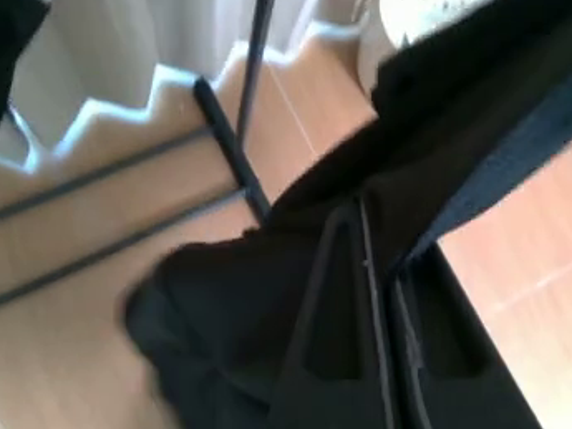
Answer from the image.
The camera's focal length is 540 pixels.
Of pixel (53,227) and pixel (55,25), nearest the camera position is pixel (55,25).
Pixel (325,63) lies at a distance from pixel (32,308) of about 0.89m.
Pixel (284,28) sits 1.26m from the camera.
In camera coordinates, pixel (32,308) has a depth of 1.16m.
